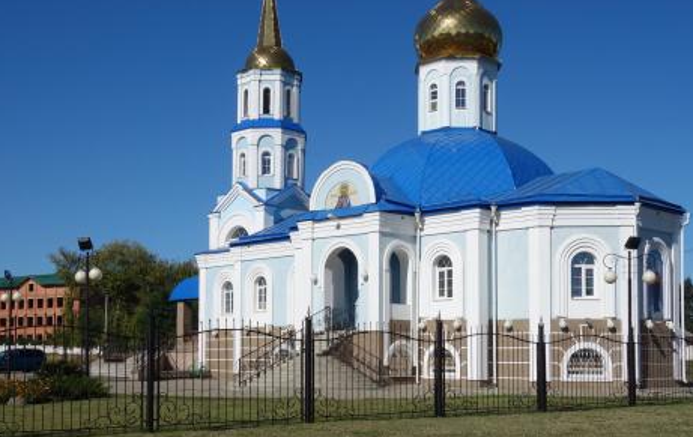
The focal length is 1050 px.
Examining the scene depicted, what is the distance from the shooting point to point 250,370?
100ft

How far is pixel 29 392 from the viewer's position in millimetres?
21752

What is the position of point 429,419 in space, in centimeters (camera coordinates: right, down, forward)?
(133, 325, 1682)

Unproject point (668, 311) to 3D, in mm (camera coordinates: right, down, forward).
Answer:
(9115, 2642, 29418)

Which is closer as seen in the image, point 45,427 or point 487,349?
point 45,427

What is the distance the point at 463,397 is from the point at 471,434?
22.7 feet

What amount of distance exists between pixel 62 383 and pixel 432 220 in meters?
12.7

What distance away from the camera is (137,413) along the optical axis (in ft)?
62.1

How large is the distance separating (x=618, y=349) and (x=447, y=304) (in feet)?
17.6

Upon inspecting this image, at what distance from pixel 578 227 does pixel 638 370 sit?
4.13 metres

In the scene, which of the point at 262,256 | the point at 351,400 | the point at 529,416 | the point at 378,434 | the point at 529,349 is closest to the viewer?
the point at 378,434

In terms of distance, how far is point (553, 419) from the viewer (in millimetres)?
16583

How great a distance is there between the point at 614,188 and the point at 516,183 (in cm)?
392

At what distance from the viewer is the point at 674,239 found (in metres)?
30.1

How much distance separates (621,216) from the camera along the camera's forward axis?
28.1 metres

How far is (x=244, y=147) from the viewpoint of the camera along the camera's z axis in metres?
41.8

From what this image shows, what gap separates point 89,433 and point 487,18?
2479cm

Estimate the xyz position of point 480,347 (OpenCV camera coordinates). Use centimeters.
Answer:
(374, 361, 2912)

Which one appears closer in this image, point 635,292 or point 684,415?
point 684,415

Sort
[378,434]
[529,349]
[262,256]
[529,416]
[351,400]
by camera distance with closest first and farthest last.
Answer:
[378,434]
[529,416]
[351,400]
[529,349]
[262,256]

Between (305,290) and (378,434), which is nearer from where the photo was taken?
(378,434)

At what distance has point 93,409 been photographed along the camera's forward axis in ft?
65.3

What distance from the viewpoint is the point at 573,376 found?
27.7 metres
